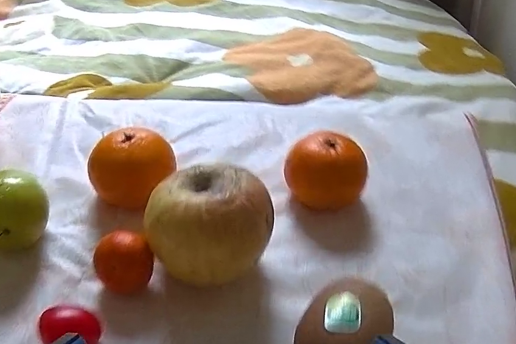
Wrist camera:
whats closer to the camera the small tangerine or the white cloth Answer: The small tangerine is closer to the camera.
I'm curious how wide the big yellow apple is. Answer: 7.1 centimetres wide.
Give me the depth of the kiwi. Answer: The depth is 20.9 centimetres.
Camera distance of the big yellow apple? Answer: It's roughly 23.4 centimetres from the lens.
